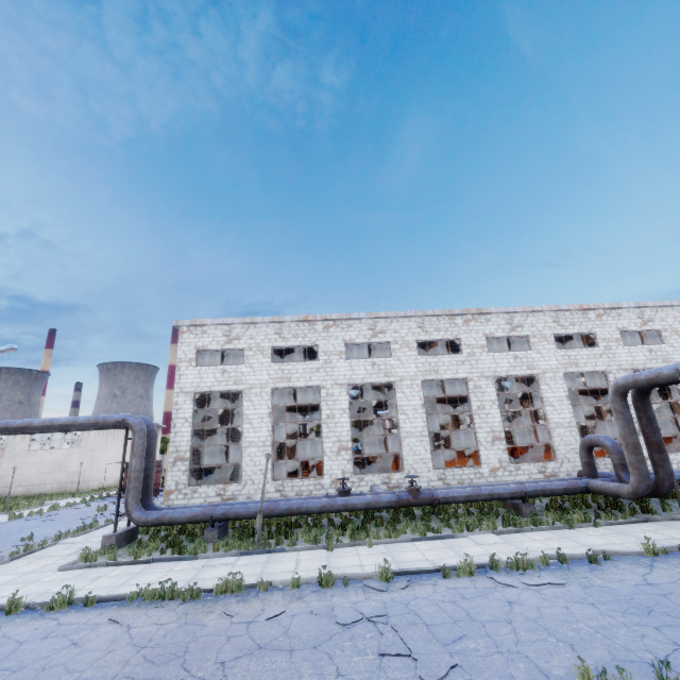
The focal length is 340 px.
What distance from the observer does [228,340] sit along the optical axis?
68.4 ft

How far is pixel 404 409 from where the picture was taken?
20.1 m

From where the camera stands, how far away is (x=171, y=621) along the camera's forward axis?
24.5 feet

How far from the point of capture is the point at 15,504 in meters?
28.2

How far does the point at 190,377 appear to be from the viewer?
20.1 m

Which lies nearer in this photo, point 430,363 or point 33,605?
point 33,605

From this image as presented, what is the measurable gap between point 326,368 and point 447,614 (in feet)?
47.6

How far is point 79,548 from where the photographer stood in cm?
1399

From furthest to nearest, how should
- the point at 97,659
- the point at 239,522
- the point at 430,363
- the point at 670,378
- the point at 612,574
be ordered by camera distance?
1. the point at 430,363
2. the point at 239,522
3. the point at 670,378
4. the point at 612,574
5. the point at 97,659

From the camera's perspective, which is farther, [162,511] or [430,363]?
[430,363]

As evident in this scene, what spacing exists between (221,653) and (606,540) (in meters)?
11.8

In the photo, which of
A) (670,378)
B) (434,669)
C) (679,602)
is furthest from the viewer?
(670,378)

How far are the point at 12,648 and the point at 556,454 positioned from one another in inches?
911

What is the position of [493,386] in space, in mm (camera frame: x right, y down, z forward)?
(9377, 2823, 20766)

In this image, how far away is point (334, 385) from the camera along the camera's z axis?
66.7ft

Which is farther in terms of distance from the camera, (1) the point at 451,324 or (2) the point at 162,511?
(1) the point at 451,324

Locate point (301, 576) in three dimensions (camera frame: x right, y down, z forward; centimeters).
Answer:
(-109, 665, 957)

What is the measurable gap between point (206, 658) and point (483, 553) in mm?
8225

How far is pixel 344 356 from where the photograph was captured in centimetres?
2088

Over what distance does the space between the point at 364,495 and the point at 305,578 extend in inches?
269

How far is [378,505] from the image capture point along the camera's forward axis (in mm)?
14414

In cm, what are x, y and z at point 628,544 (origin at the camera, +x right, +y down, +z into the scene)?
(888, 629, 1046)

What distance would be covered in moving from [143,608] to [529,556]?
34.1ft
